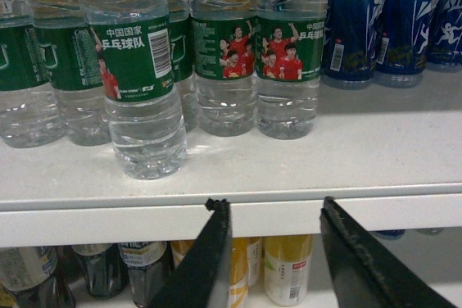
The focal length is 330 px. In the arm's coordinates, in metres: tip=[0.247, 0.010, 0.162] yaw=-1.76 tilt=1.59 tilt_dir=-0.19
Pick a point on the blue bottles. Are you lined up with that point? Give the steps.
Blue bottles: at (400, 13)
Where the gripper would land, going straight down: below the picture
Offset right in the picture ~ 0.185 m
Offset up in the picture ~ 0.369 m
Picture right, in the arm's axes = (cos(yaw), sin(yaw)) = (cos(-1.76), sin(-1.76)) = (-0.188, -0.982)
Picture up, in the arm's axes = (-sin(yaw), cos(yaw)) = (0.982, -0.188)
Move = offset right * picture right + offset up * picture up = 0.185 * (-0.188, -0.982) + 0.369 * (0.982, -0.188) = (0.328, -0.251) m
Target = tip + move = (0.247, 0.010) + (0.328, -0.251) = (0.575, -0.241) m
Length of the move = sqrt(0.328**2 + (-0.251)**2) = 0.413 m
Lined up (within 0.02 m)? 0.413 >= 0.02, so no
